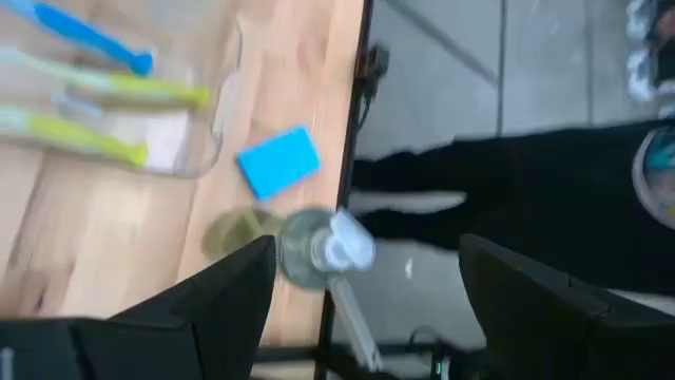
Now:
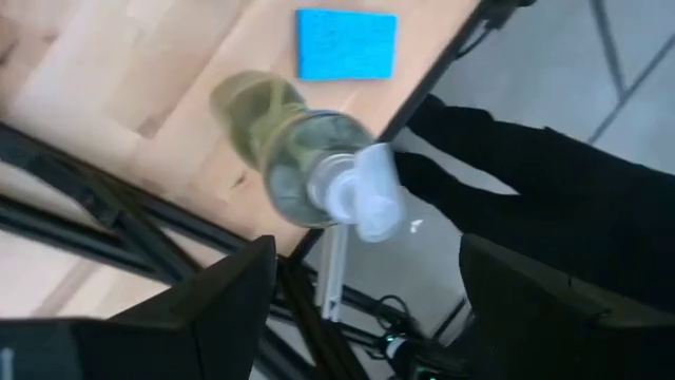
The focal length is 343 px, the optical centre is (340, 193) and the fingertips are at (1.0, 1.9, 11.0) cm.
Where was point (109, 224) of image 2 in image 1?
out of view
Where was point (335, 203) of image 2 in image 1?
[332, 259]
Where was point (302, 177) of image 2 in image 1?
[305, 259]
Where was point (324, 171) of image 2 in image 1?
[316, 247]
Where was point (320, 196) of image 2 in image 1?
[321, 263]
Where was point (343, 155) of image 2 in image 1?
[322, 230]
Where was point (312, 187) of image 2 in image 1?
[314, 261]
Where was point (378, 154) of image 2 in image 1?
[343, 216]
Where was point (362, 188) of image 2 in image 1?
[343, 241]
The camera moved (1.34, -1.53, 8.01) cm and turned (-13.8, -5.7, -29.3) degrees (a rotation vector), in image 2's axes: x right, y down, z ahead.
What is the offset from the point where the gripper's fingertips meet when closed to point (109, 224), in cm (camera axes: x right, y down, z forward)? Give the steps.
Same point in image 1: out of view, so can't triangulate
Depth: about 25.8 cm
Right of the camera: about -17.6 cm
Down from the camera: about 2.3 cm
From the fingertips = (right, down, depth) - fingertips = (-17.6, 2.3, 25.8) - (1.0, 1.9, 11.0) = (-18.6, 0.4, 14.8) cm
Between the fingers? no
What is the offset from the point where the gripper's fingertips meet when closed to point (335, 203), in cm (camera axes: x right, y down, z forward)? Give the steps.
Same point in image 1: (332, 259)
Lens distortion: small
Without the rotation = (332, 259) rotated by (13.8, 5.7, 29.3) degrees = (354, 175)
Shift in y = 175 - 203 = -28 px
Pixels from centre = 175 - 193 = -18 px
Depth = (focal length * move down - pixels from centre * move ahead) / shift = (343 * (-1.53) - (-18) * 8.01) / (-28) = (-524.79 - (-144.18)) / (-28) = -380.61 / (-28) = 13.6 cm
Right of the camera = (x - centre x) * depth / focal length = (335 - 340) * 13.6 / 343 = -0.2 cm
Down from the camera = (y - centre y) * depth / focal length = (203 - 193) * 13.6 / 343 = 0.4 cm
From the fingertips = (right, down, depth) - fingertips = (-0.2, 0.4, 13.6) - (1.0, 1.9, 11.0) = (-1.2, -1.5, 2.6) cm
Between the fingers? no
